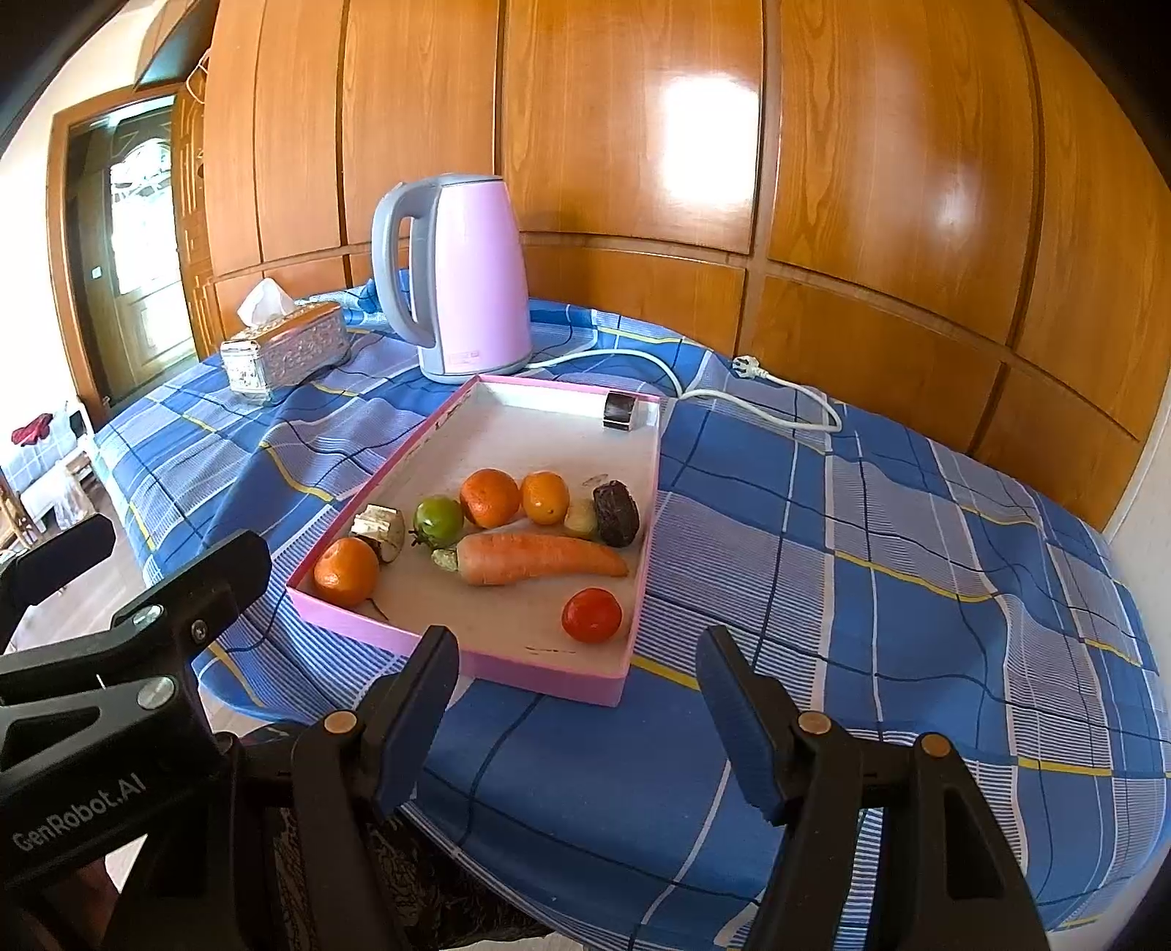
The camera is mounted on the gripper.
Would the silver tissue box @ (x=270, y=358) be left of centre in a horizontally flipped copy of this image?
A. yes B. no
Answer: B
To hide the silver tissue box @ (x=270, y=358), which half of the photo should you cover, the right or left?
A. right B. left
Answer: B
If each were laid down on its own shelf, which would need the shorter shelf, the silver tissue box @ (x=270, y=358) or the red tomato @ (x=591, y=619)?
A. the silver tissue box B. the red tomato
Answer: B
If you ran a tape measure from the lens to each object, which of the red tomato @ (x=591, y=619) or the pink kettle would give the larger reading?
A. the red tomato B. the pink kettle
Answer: B
